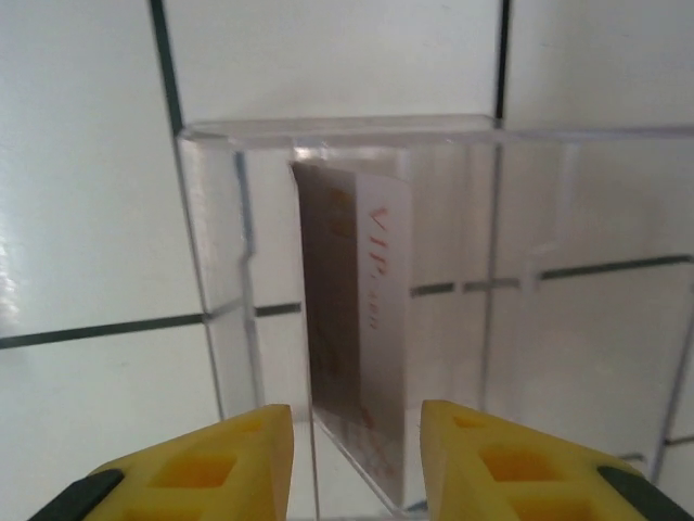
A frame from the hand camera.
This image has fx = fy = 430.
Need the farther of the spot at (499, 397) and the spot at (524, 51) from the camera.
The spot at (499, 397).
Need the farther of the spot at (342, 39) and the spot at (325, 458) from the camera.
The spot at (325, 458).
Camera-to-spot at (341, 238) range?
4.2 inches.
